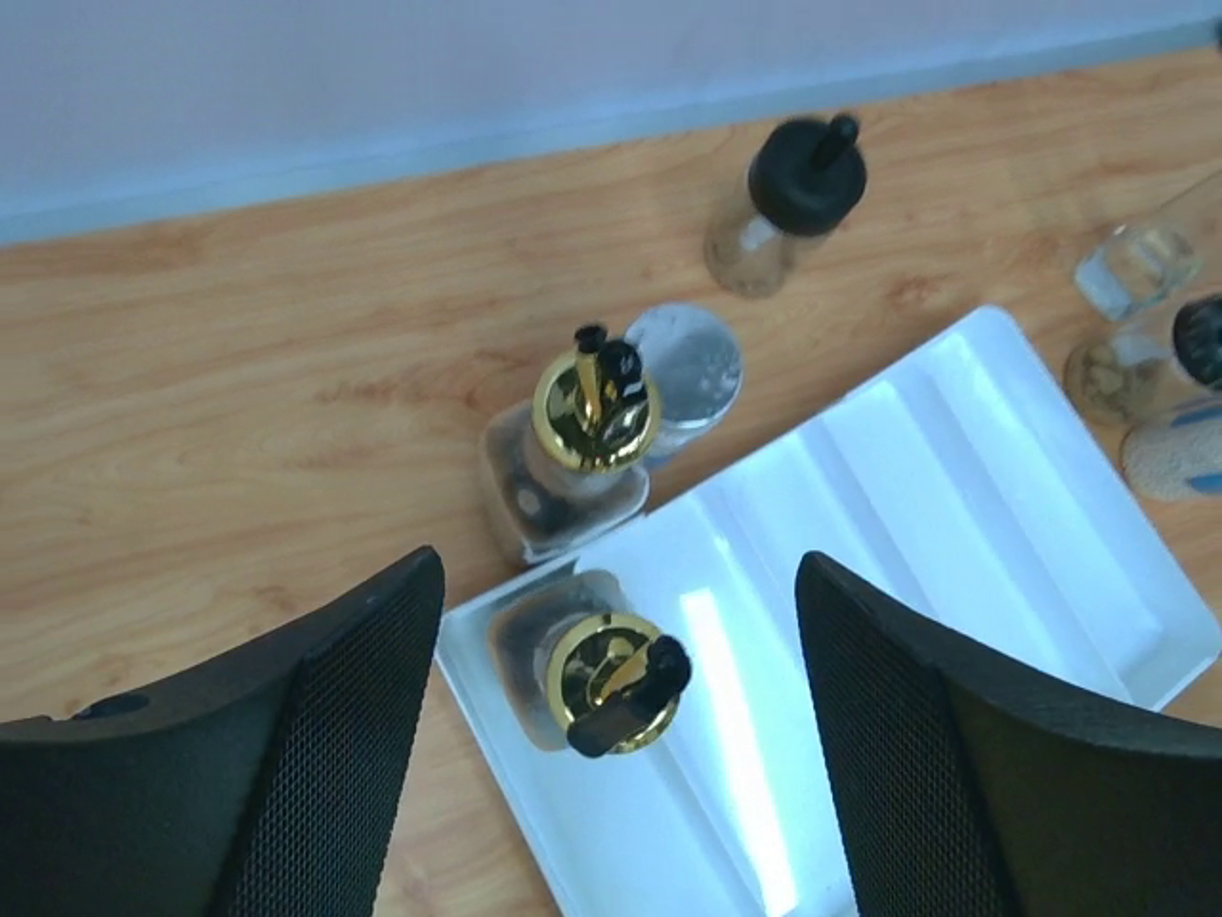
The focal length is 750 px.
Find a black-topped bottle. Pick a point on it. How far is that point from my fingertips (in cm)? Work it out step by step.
Where the fingertips would meet: at (618, 567), depth ≈ 14.9 cm
Black-topped bottle: at (804, 182), depth ≈ 40.1 cm
Forward = object depth - fingertip depth = 40.1 - 14.9 = 25.2 cm
Right of the fingertips ≈ 9.9 cm
Down from the fingertips ≈ -17.3 cm
Distance = sqrt(forward^2 + right^2 + down^2) = sqrt(25.2^2 + 9.9^2 + (-17.3)^2) = 32.1 cm
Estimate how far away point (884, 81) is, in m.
0.564
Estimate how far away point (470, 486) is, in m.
0.450
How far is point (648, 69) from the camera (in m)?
0.485
